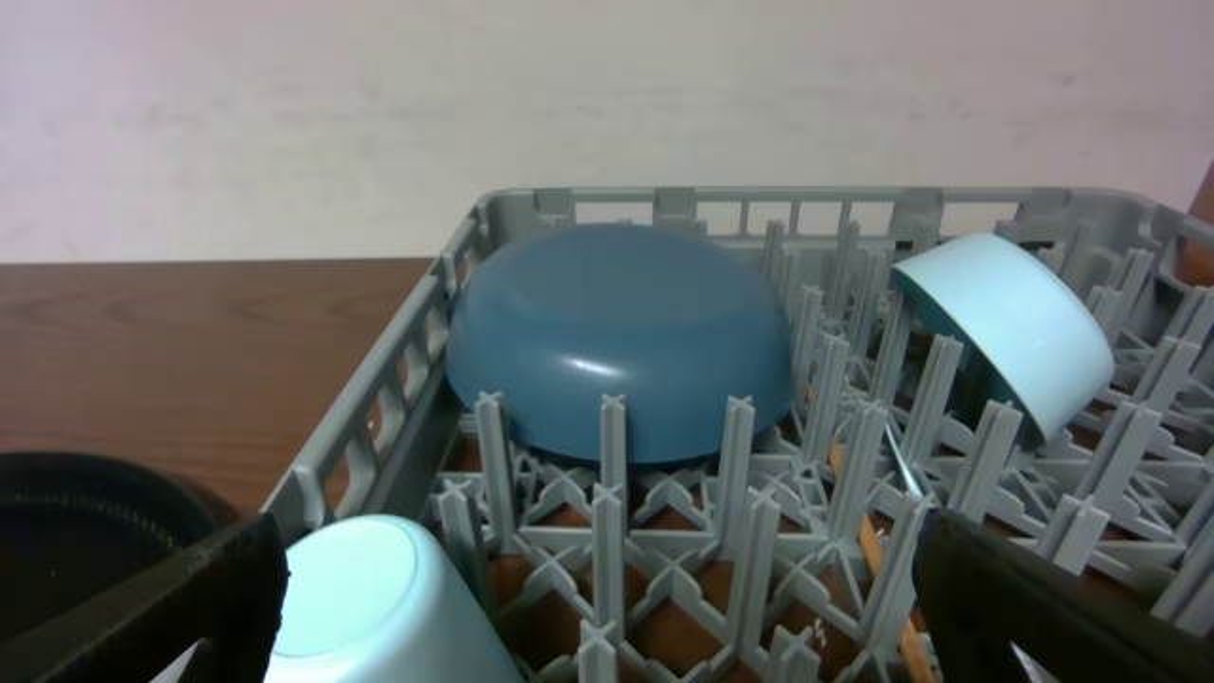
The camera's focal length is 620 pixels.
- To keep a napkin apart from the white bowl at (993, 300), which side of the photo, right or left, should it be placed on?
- left
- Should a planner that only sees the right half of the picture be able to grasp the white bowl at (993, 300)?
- yes
